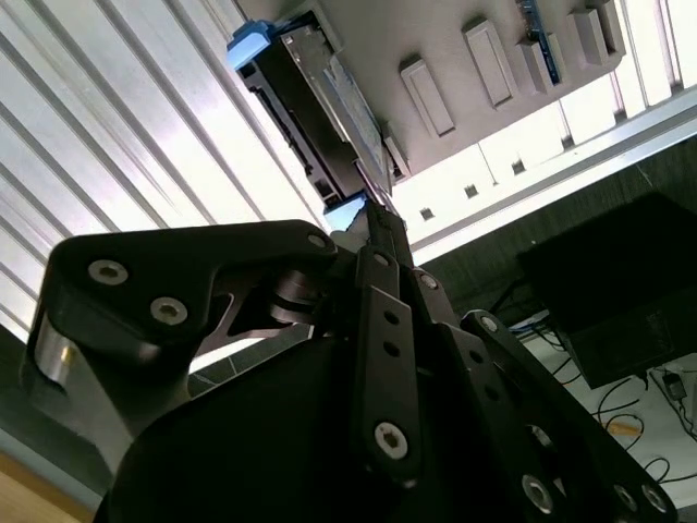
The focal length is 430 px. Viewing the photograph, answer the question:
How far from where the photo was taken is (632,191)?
1.146 meters

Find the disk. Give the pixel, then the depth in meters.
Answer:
(310,98), 0.166 meters

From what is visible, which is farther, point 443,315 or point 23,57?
point 23,57

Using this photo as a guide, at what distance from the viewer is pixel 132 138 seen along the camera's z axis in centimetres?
32.9

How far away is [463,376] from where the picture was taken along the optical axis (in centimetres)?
8.6

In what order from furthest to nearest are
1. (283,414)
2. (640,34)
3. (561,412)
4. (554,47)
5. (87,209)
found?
(87,209)
(640,34)
(554,47)
(561,412)
(283,414)

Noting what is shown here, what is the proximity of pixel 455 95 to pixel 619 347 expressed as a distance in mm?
973

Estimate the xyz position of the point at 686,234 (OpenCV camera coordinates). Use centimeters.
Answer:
(81.4, -5.8, 102.2)

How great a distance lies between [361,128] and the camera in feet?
0.712

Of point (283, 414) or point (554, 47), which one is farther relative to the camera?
point (554, 47)

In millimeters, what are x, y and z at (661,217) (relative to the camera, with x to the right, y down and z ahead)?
(809, -107, 1097)

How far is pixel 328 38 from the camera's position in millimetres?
253

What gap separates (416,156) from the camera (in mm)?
323

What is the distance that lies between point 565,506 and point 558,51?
0.910 feet

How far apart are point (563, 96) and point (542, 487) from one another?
0.303m

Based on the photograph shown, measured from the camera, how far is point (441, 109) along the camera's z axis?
0.298 meters

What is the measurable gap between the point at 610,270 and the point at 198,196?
1.065 meters

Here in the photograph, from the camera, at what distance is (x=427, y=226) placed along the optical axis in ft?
1.186
